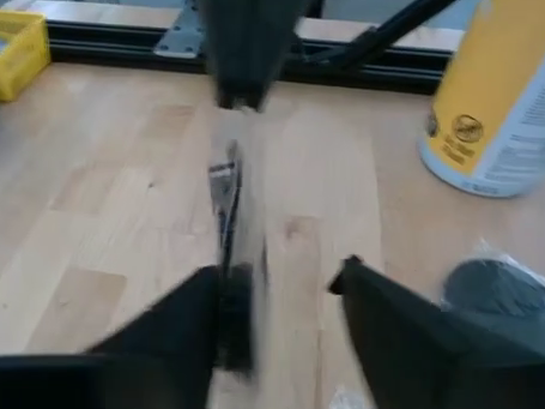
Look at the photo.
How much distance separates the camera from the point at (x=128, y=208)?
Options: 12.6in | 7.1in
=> 12.6in
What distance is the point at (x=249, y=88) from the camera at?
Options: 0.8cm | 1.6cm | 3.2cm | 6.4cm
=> 6.4cm
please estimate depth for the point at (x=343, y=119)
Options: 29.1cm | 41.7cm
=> 41.7cm
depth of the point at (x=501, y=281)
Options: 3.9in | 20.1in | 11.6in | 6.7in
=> 11.6in
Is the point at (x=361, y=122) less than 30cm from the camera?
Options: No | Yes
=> No
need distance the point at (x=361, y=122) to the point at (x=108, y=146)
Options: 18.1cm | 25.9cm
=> 25.9cm
